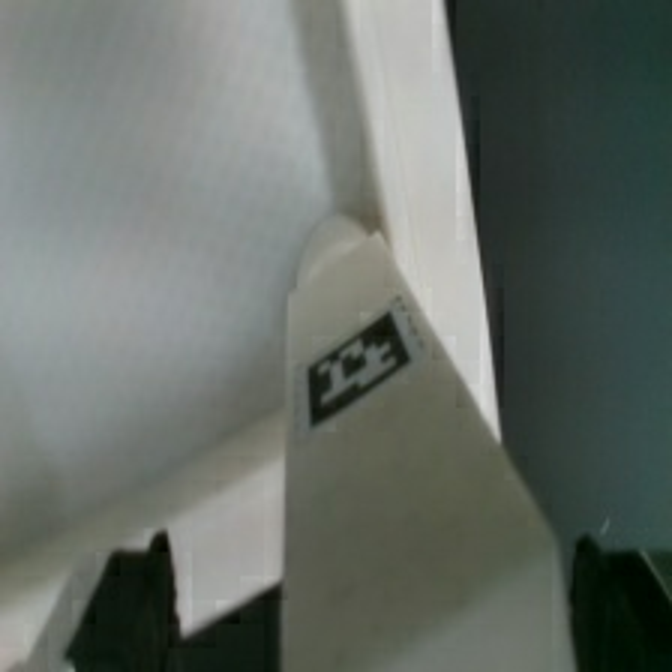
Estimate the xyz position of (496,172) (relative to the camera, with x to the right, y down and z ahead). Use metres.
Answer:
(0.061, -0.035, 0.187)

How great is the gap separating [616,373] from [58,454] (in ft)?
0.76

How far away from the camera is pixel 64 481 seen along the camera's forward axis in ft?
0.61

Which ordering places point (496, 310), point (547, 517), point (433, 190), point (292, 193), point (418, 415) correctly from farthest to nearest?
point (547, 517), point (496, 310), point (292, 193), point (433, 190), point (418, 415)

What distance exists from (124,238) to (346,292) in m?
0.09

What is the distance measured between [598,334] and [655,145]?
1.89 inches

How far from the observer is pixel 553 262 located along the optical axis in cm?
19.6

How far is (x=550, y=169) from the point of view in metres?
0.19

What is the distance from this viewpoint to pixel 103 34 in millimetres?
161

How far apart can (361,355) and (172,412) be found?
0.11 metres

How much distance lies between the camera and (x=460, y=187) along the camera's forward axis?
0.518 feet

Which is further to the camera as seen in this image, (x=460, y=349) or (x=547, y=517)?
(x=547, y=517)

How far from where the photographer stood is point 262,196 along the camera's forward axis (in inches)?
6.92

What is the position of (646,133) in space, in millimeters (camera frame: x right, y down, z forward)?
(123, -45, 191)

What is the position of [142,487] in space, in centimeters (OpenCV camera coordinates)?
(-7.9, 3.5, 18.9)

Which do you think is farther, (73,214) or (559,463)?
(559,463)

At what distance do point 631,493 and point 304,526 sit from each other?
20.3 cm

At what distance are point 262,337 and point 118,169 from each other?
0.06 meters

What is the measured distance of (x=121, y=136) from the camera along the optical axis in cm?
16.7

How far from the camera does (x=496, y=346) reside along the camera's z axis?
20.0 cm

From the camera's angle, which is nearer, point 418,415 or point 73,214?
point 418,415

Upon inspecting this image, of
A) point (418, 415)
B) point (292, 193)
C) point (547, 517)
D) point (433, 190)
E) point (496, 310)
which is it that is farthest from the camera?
point (547, 517)

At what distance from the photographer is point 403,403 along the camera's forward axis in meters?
0.09
